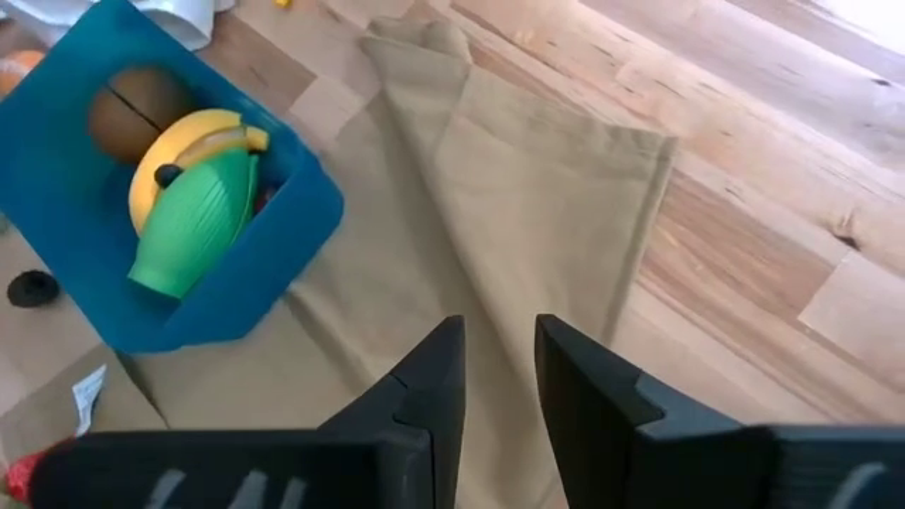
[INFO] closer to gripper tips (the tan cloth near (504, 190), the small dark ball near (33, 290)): The tan cloth.
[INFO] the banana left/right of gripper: Left.
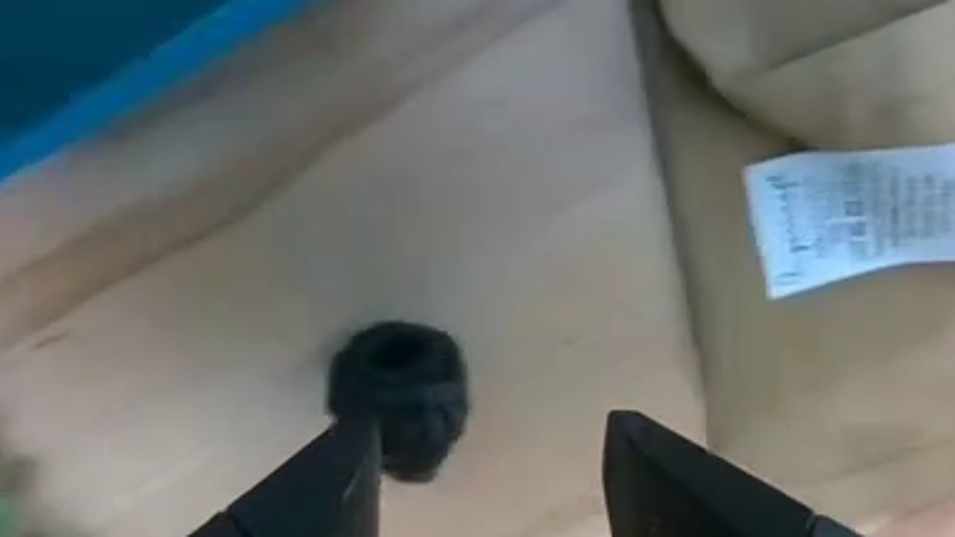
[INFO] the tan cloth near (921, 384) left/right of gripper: Right.
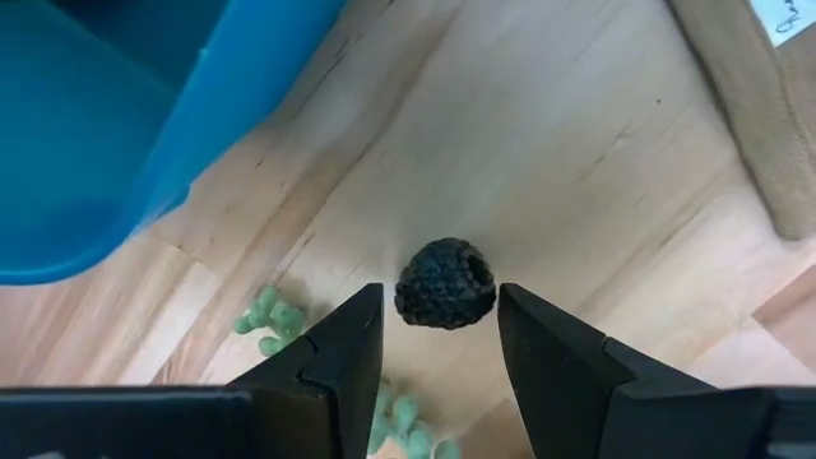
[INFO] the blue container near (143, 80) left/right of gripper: Left.
